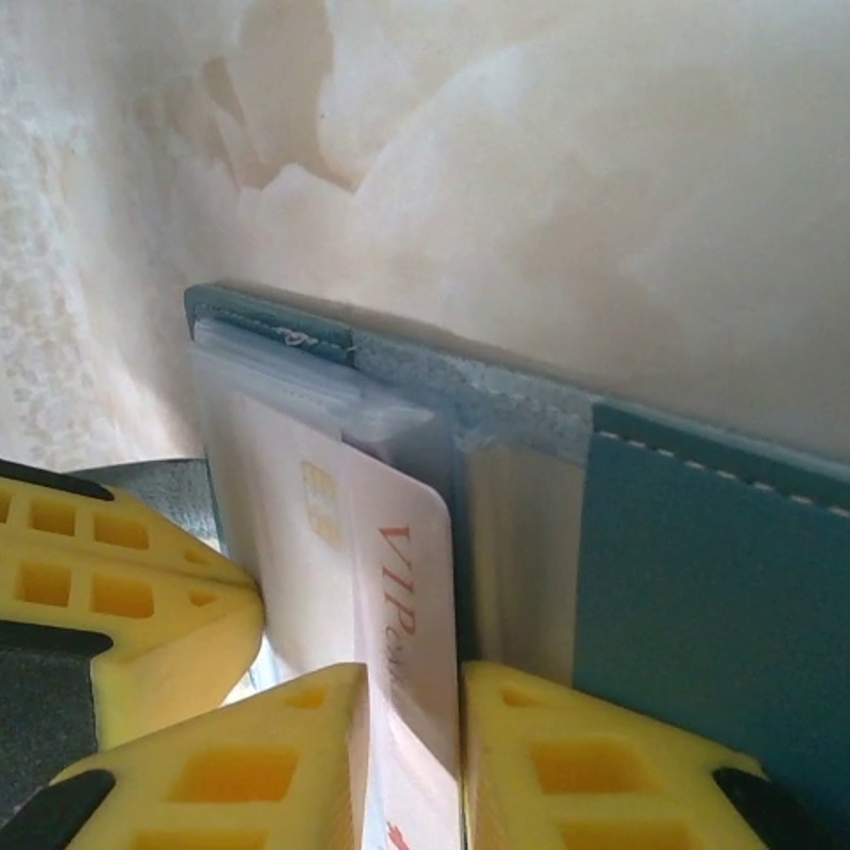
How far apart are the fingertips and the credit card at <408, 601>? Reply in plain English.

It measures 1.5 cm.

